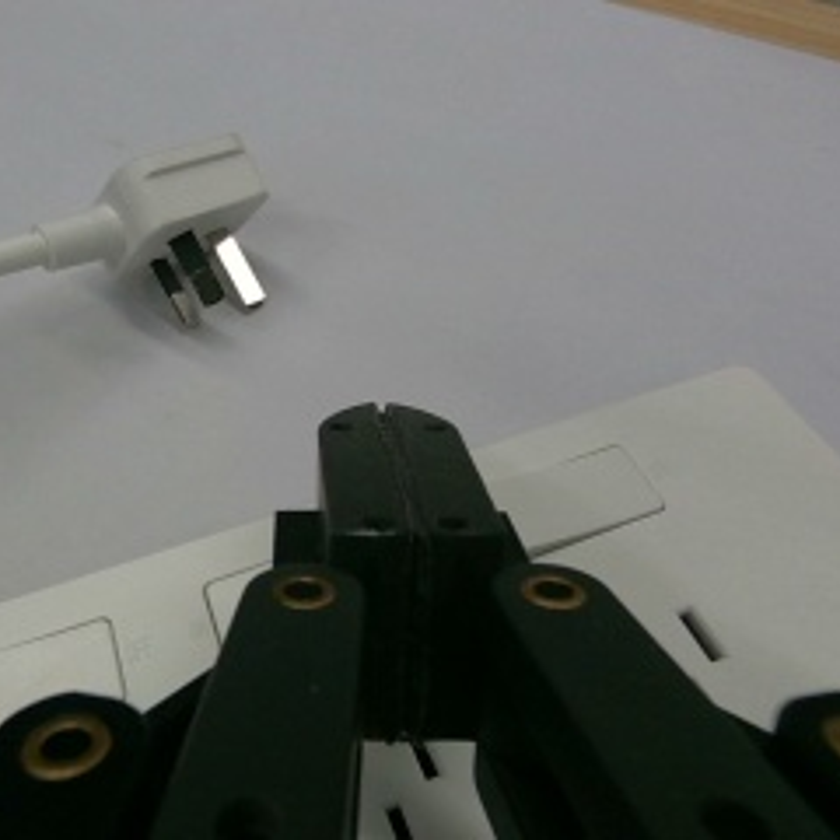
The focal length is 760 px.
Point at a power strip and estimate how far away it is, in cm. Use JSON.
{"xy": [684, 491], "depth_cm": 12.3}
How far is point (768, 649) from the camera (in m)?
0.11
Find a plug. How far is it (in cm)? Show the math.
Location: (183, 194)
Endpoints: (136, 159), (182, 324)
Size in pixels = sqrt((182 - 136)^2 + (324 - 159)^2) = 171 px
Real size ≈ 4.0 cm
Distance from the camera = focal length * real size / size in pixels = 760 * 4.0 / 171 = 17.8 cm
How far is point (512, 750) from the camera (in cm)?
6.8
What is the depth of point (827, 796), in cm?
5.1
